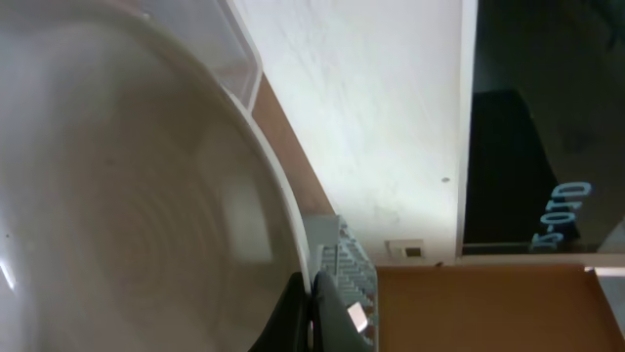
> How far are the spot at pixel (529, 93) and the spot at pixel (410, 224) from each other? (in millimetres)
540 millimetres.
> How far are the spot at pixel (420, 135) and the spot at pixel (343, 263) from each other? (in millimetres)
343 millimetres.
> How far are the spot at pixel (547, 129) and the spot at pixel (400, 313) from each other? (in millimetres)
819 millimetres.
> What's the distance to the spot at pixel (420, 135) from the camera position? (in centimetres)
70.7 centimetres.
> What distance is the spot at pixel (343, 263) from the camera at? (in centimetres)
74.8 centimetres.
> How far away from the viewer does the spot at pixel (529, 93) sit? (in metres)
0.574 metres.
